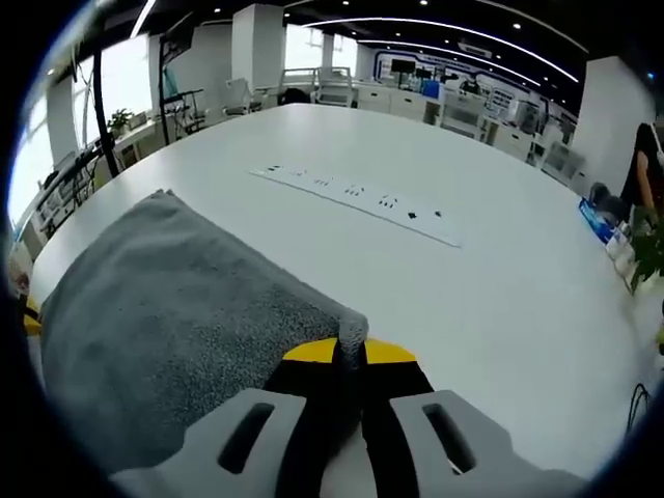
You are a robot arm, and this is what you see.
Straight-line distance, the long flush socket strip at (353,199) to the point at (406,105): 93.7 in.
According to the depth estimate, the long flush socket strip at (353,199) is 9.6 in from the camera.
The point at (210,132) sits 19.8 in from the camera.
